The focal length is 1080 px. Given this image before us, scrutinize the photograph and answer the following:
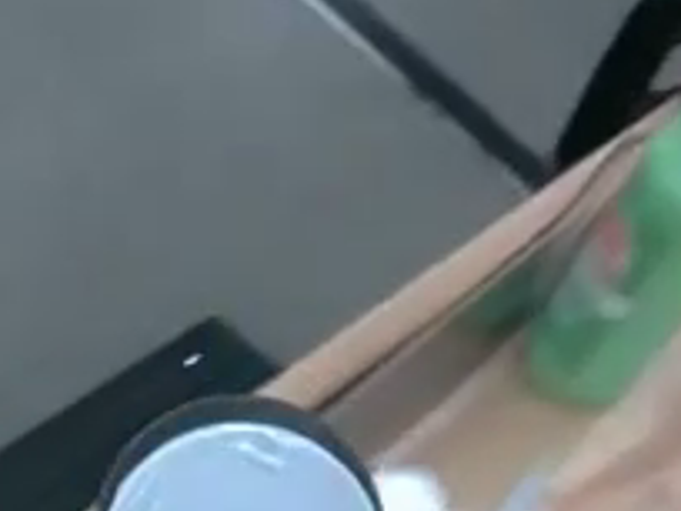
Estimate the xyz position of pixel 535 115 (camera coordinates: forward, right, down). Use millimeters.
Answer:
(1819, 300, -217)

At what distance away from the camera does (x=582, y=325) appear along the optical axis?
45.1 cm

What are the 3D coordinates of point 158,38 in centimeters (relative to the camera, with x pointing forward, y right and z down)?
(174.4, -29.4, -34.2)

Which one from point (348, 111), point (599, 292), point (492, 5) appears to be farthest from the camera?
point (492, 5)

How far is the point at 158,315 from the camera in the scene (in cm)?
145.0

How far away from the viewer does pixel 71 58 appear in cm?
168.6

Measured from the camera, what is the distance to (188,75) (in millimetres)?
1713

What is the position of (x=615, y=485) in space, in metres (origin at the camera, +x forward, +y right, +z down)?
(0.480, 0.117, 0.100)

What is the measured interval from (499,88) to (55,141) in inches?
28.28

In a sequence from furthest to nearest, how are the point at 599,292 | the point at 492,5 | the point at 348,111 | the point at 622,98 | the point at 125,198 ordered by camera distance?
the point at 492,5
the point at 348,111
the point at 125,198
the point at 622,98
the point at 599,292

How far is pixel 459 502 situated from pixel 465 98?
4.558 ft

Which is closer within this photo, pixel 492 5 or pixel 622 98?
pixel 622 98

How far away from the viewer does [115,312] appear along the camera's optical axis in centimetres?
143.9

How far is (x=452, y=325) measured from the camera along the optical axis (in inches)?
19.55

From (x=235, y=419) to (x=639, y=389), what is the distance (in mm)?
438

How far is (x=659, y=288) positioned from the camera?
42.2cm

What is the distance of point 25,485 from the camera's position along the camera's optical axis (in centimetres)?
78.1

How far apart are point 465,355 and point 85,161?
1.171 meters

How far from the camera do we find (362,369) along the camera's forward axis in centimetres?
47.7

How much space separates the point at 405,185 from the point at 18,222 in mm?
577

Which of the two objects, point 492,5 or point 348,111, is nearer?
point 348,111

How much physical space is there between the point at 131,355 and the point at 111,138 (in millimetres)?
373
